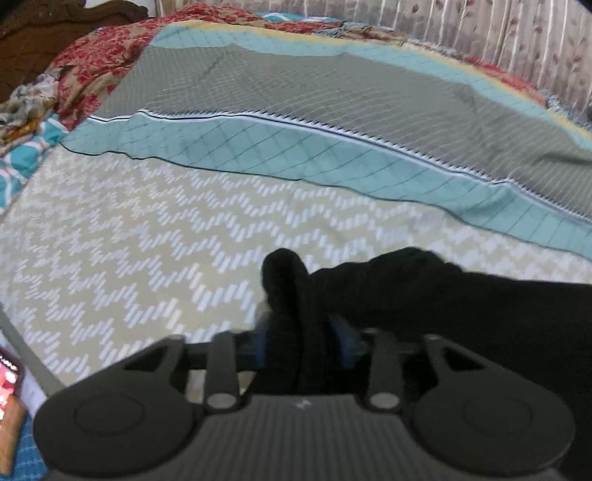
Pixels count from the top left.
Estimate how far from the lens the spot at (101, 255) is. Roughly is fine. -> 20 centimeters from the camera.
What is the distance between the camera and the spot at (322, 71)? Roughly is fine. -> I'd estimate 37 centimeters.
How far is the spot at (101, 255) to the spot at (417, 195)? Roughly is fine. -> Best guess: 32 centimeters.
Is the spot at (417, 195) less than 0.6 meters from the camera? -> yes
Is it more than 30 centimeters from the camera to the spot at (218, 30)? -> yes
